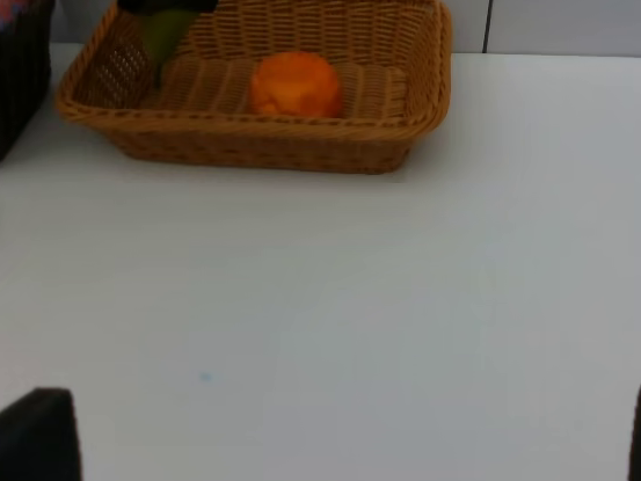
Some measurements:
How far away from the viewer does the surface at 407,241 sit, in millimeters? Somewhere near 510 mm.
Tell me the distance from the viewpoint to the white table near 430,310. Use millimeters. 466 mm, roughly.
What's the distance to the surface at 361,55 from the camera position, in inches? Looks like 25.2 in.
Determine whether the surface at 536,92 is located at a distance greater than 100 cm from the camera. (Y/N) N.
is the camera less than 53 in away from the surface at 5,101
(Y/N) Y.
